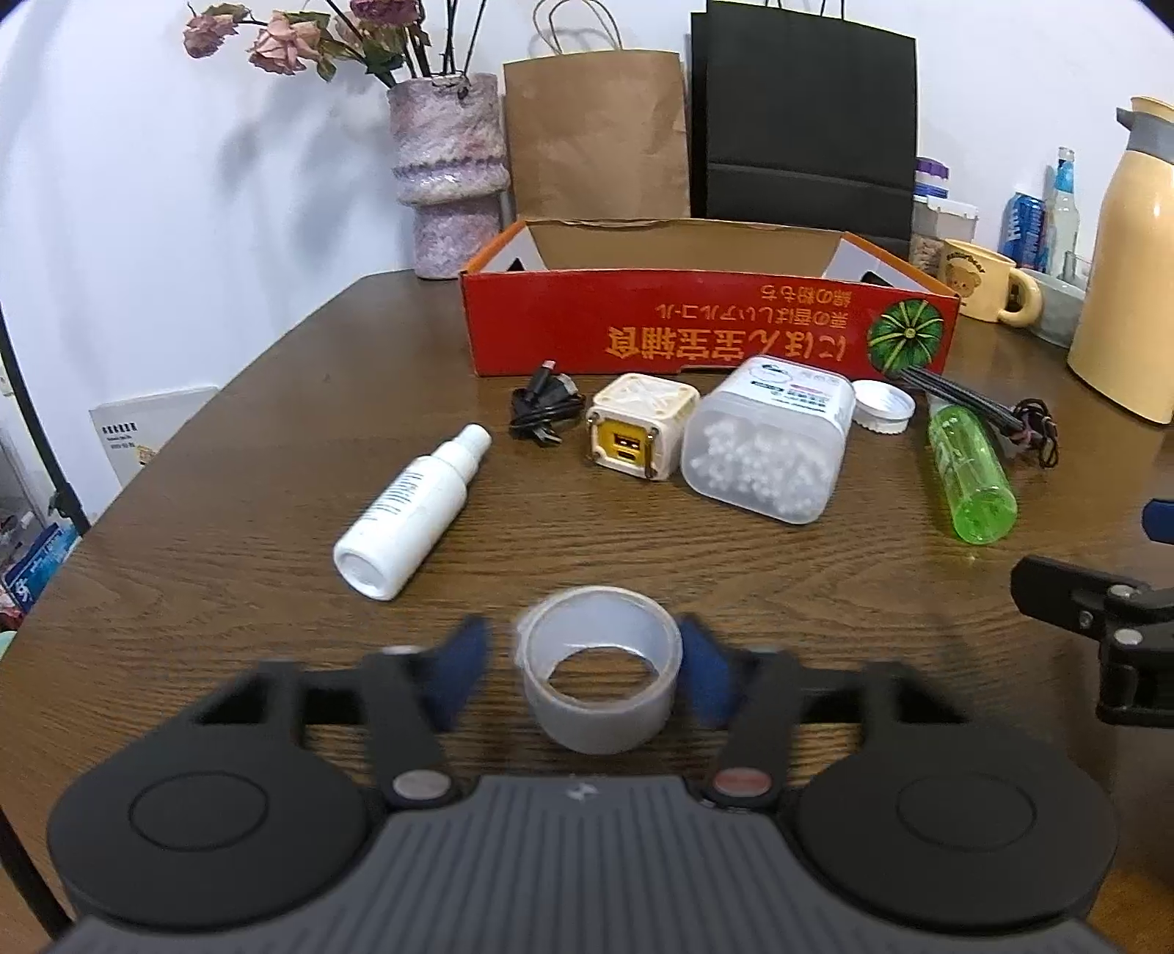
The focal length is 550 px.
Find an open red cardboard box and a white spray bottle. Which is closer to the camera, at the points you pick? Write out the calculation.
Open red cardboard box: at (705, 331), depth ≈ 32.3 cm
White spray bottle: at (412, 507), depth ≈ 19.9 cm
Comparison: 19.9 < 32.3
Closer: white spray bottle
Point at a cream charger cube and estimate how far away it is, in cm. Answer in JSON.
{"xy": [643, 434], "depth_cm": 24.0}
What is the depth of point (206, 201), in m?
0.607
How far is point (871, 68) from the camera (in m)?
0.408
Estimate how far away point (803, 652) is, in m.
0.170
